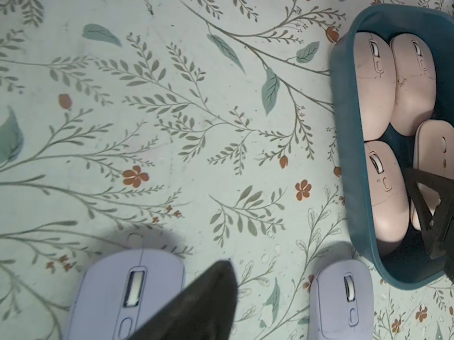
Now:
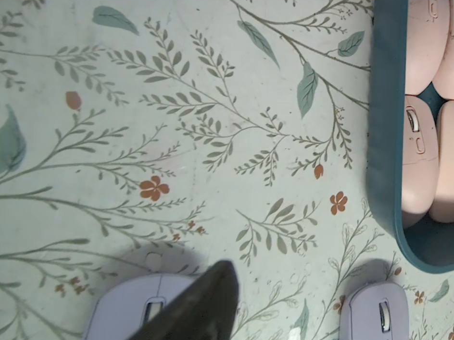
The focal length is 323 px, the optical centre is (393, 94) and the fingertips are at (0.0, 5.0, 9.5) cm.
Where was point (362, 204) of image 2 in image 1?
[325, 191]
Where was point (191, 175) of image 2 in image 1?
[168, 165]
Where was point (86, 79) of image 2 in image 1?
[76, 83]
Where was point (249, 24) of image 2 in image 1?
[217, 37]
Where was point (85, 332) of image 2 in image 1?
[72, 306]
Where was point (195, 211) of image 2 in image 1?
[172, 196]
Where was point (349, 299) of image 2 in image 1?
[317, 276]
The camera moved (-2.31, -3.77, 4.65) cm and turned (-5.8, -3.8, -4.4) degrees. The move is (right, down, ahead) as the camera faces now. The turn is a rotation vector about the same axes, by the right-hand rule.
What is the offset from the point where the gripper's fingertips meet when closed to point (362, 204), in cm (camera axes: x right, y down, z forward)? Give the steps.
Match in image 1: (325, 191)
Lens distortion: small
Without the rotation = (325, 191) rotated by (5.8, 3.8, 4.4) degrees = (343, 151)
Shift in y = 151 - 204 = -53 px
Pixels from centre = 151 - 94 = 57 px
Depth = (focal length · move down - pixels from centre · move ahead) / shift = (323 · (-3.77) - 57 · 4.65) / (-53) = (-1217.71 - 265.05) / (-53) = -1482.76 / (-53) = 28.0 cm
Right of the camera ≈ -2.7 cm
Down from the camera ≈ 8.9 cm
Offset = (right, down, depth) - fingertips = (-2.7, 8.9, 28.0) - (0.0, 5.0, 9.5) = (-2.7, 3.9, 18.5) cm
If I closed now, would that point be between the fingertips? no
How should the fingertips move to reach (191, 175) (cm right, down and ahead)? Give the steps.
Match in image 1: (168, 165)
Lens distortion: small
Without the rotation = (168, 165) rotated by (5.8, 3.8, 4.4) degrees = (198, 114)
Shift in y = 114 - 175 = -61 px
Pixels from centre = 114 - 94 = 20 px
Depth = (focal length · move down - pixels from centre · move ahead) / shift = (323 · (-3.77) - 20 · 4.65) / (-61) = (-1217.71 - 93) / (-61) = -1310.71 / (-61) = 21.5 cm
Right of the camera ≈ -13.4 cm
Down from the camera ≈ 5.0 cm
Offset = (right, down, depth) - fingertips = (-13.4, 5.0, 21.5) - (0.0, 5.0, 9.5) = (-13.4, 0.0, 12.0) cm
If I closed now, would that point be between the fingertips? no
